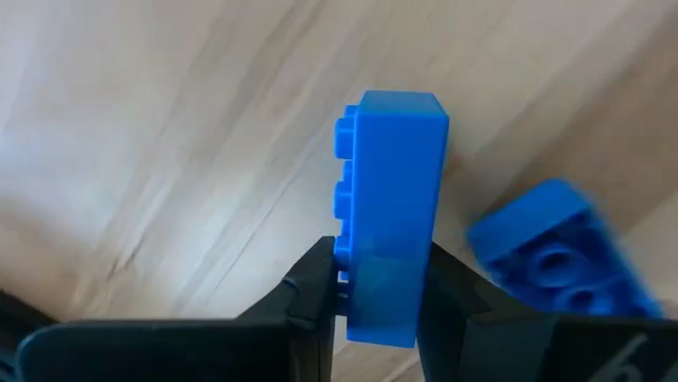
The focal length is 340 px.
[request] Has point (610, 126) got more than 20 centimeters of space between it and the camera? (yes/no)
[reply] no
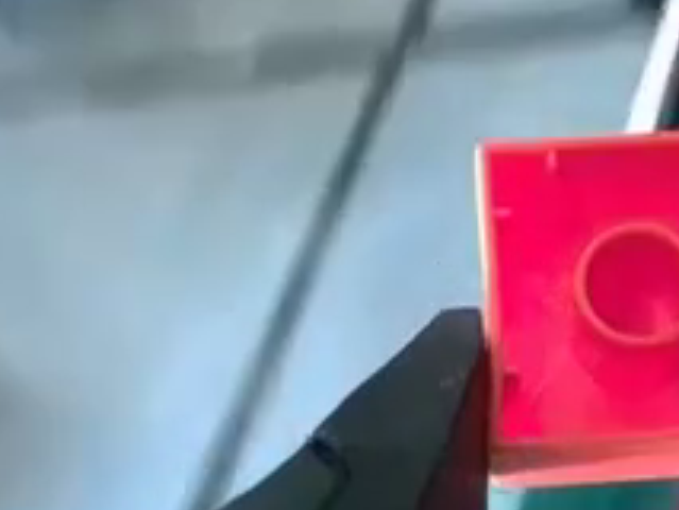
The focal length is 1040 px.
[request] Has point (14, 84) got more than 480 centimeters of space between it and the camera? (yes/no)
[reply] no
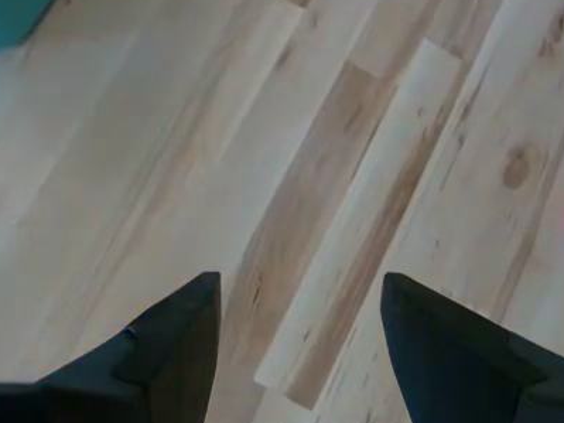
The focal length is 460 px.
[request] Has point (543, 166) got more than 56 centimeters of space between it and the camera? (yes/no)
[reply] no
